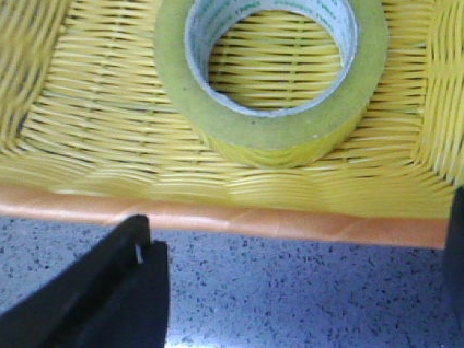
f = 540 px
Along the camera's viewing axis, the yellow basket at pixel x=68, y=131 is 28.6 cm out.
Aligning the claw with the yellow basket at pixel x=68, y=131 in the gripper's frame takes 12.2 cm left and 4.4 cm down.
